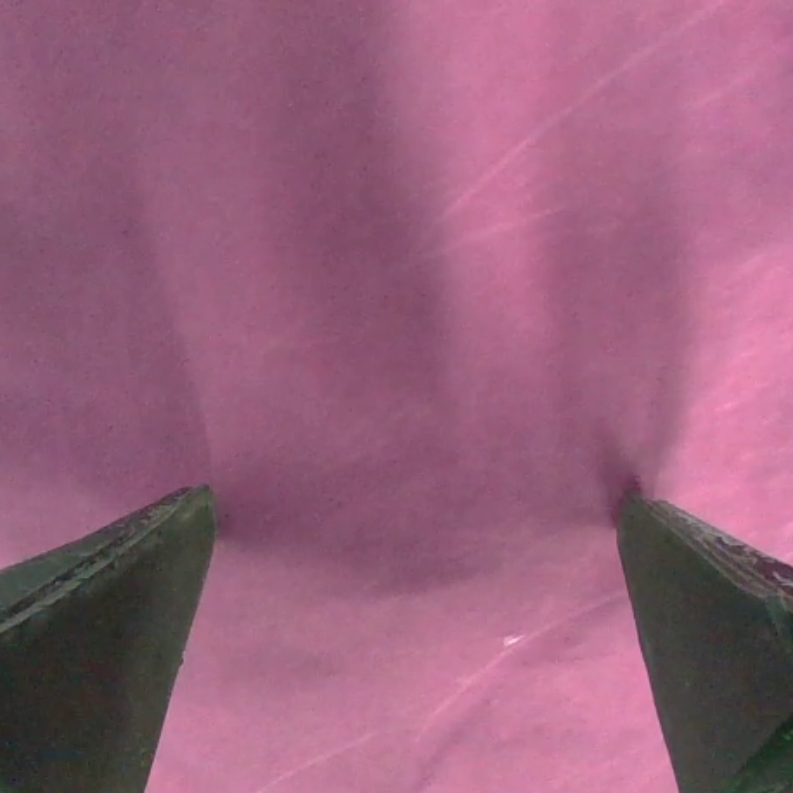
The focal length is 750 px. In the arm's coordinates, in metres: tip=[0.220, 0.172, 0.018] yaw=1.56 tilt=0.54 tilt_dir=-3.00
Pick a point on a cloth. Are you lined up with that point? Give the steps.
Cloth: pixel (411, 267)
Where the gripper would land: (408, 493)
Error right in the picture ≈ 0.000 m
Error up in the picture ≈ 0.047 m
Picture right, in the arm's axes = (cos(yaw), sin(yaw)) = (cos(1.56), sin(1.56)) = (0.011, 1.000)
Picture up, in the arm's axes = (-sin(yaw), cos(yaw)) = (-1.000, 0.011)
Move = error right × picture right + error up × picture up = 0.000 × (0.011, 1.000) + 0.047 × (-1.000, 0.011) = (-0.047, 0.001) m
Target = tip + move = (0.220, 0.172) + (-0.047, 0.001) = (0.173, 0.173) m
Length of the move = √((-0.047)² + 0.001²) = 0.047 m
Lined up (within 0.02 m)? 0.047 ≥ 0.02, so no
